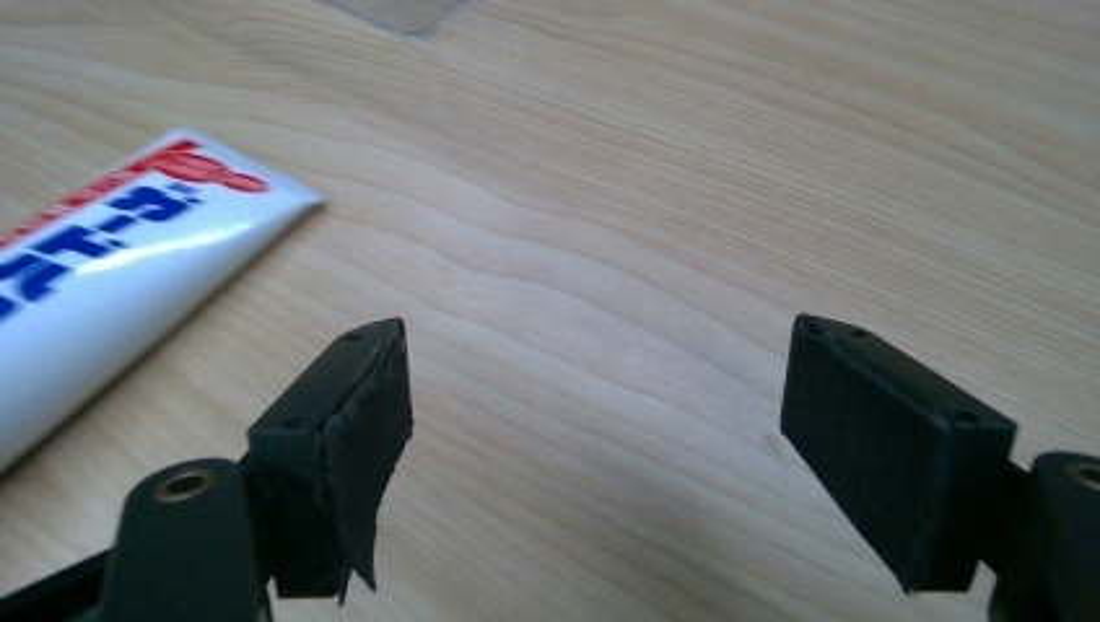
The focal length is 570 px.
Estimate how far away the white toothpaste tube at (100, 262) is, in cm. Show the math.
Physical span ≈ 4.8 cm
Edge pixels: (53, 206), (161, 335)
Span in the image = √((161 - 53)² + (335 - 206)²) = 168 px
Distance = focal length · physical span / span in the image = 570 · 4.8 / 168 = 16.3 cm
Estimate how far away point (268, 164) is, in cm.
19.2
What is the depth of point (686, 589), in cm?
12.6
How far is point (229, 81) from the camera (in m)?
0.213
